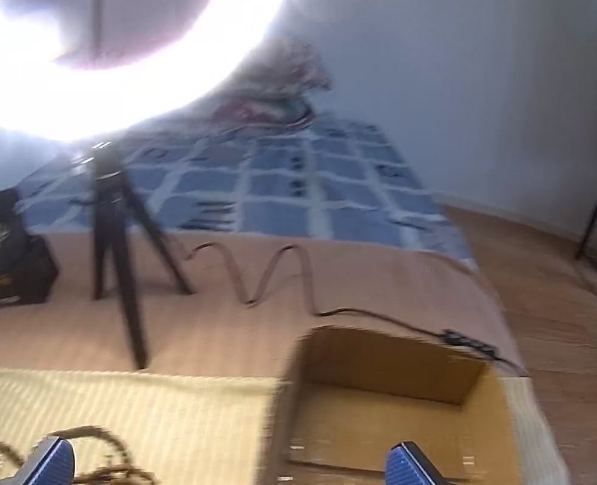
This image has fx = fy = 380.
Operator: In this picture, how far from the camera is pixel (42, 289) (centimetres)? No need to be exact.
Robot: 37 centimetres
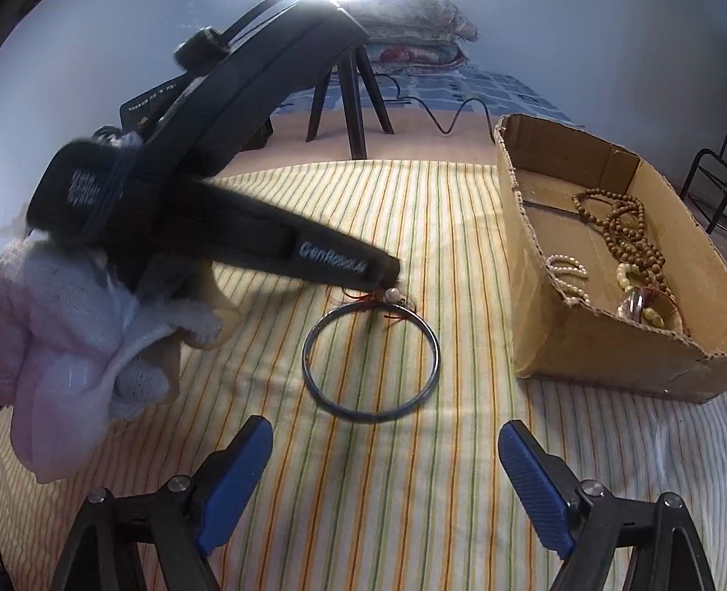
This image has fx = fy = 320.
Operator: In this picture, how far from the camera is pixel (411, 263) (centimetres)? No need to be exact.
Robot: 21 centimetres
